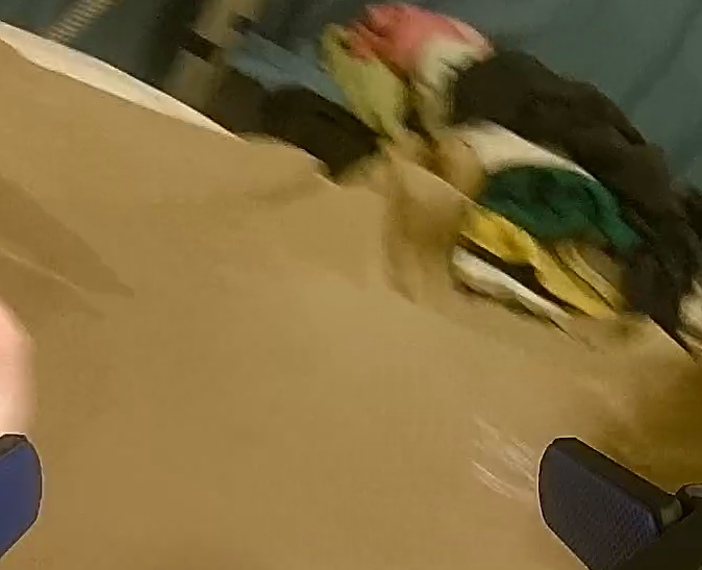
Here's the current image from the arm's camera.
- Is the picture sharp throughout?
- No, much of it is blurred
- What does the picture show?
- A motion-blurred, tilted view of a tan surface with a heap of multicolored cloth items beyond it, and gripper tips at the lower corners.
- What distance separates the point near 265,323 from the surface at 521,112? Tell me briefly.
- About 89.5 centimeters.
- In this photo, does the surface at 287,550 lie less than 13 centimeters from the point the shot was taken from? Answer yes or no.
- No
- I need to know: is the surface at 521,112 nearer the camera than the point near 265,323 is? Answer yes or no.
- No
- closest to cam between the surface at 222,397 and the surface at 344,378? Tell me briefly.
- The surface at 222,397, it seems.
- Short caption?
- Blurry pile of colorful fabrics
